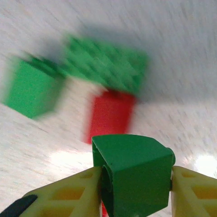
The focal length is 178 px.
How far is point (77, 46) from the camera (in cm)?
13.1
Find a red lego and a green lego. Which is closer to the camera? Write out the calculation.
Red lego: pixel (110, 115), depth: about 12.6 cm
Green lego: pixel (133, 173), depth: about 7.4 cm
Compare the depths: 7.4 < 12.6
Answer: green lego
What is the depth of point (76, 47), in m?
0.131
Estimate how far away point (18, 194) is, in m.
0.189
